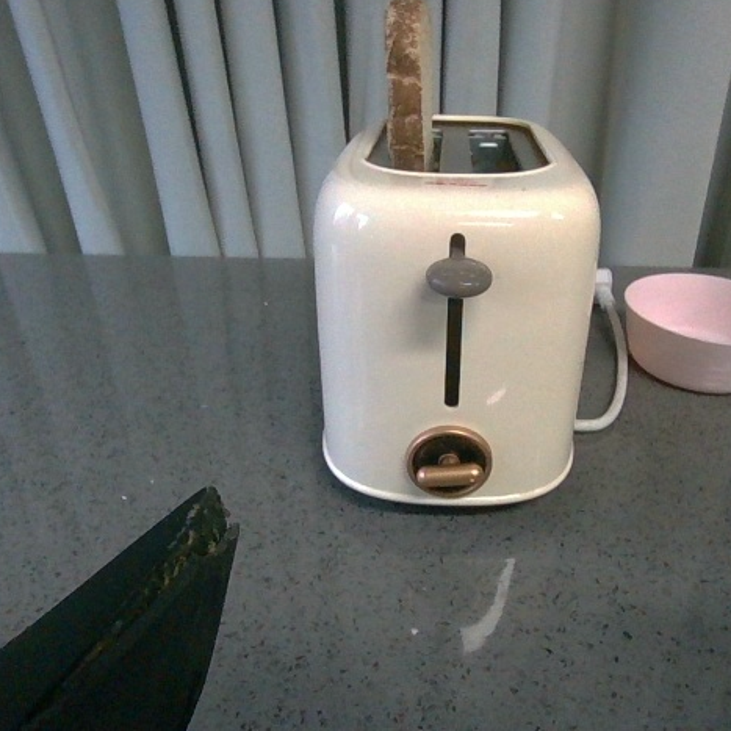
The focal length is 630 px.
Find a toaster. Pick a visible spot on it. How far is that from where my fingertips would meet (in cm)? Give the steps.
Where the fingertips would meet: at (475, 496), depth: about 10.2 cm
Toaster: at (454, 270), depth: about 22.3 cm
Forward = object depth - fingertip depth = 22.3 - 10.2 = 12.1 cm
Right of the fingertips: about 0.3 cm
Down from the fingertips: about -5.5 cm
Straight-line distance = sqrt(forward^2 + right^2 + down^2) = sqrt(12.1^2 + 0.3^2 + (-5.5)^2) = 13.3 cm
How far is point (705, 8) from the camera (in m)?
0.50
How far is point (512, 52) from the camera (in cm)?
52.9
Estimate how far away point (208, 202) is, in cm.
61.5
